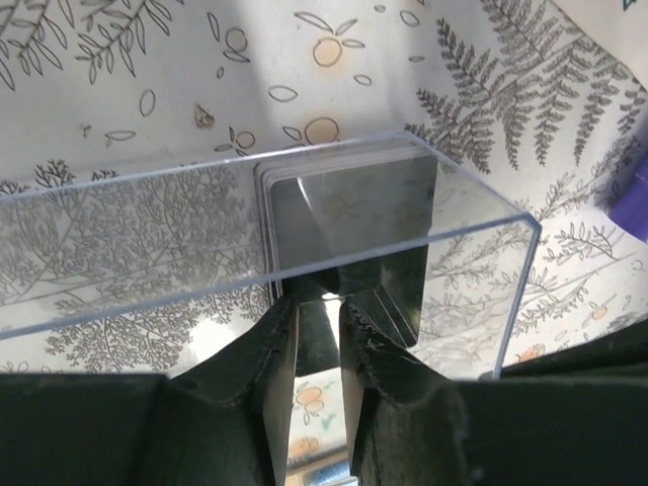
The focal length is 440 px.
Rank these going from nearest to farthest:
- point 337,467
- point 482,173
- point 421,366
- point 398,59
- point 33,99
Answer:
point 421,366 < point 33,99 < point 398,59 < point 482,173 < point 337,467

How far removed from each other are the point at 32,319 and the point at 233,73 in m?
0.11

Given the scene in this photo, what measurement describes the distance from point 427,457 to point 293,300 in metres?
0.10

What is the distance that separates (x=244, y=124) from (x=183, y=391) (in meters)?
0.10

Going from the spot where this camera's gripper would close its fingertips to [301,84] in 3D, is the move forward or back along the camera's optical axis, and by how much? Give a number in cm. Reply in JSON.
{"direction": "back", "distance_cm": 1.9}

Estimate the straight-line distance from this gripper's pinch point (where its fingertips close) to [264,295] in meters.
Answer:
0.03

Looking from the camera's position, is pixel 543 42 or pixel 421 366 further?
pixel 543 42

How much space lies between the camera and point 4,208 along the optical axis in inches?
4.88

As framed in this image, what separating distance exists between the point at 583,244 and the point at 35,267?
22.9 centimetres

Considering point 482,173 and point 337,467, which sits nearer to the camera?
point 482,173

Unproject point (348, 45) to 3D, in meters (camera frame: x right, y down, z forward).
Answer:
(0.007, -0.058, 0.128)

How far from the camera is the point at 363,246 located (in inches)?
5.51

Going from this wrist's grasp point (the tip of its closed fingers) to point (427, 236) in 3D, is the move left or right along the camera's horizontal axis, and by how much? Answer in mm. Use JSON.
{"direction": "right", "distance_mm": 37}

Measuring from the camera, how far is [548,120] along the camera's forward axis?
0.16 metres

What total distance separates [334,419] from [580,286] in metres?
0.15

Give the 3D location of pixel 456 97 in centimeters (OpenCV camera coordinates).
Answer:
(4.5, -4.9, 14.7)

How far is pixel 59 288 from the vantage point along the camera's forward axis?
143 mm

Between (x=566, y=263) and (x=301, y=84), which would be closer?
(x=301, y=84)

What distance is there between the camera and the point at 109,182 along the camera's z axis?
12.9cm

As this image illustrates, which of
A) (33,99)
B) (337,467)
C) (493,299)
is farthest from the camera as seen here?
(337,467)

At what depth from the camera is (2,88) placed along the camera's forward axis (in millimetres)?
109

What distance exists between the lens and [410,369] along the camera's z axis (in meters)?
0.08

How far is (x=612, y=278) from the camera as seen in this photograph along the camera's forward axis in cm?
23.3

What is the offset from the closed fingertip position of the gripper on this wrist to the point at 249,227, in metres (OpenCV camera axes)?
(-0.023, -0.026, 0.001)

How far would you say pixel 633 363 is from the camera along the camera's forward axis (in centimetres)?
10.4

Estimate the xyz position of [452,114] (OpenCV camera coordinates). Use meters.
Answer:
(0.044, -0.044, 0.150)

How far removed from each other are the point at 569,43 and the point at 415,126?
60mm
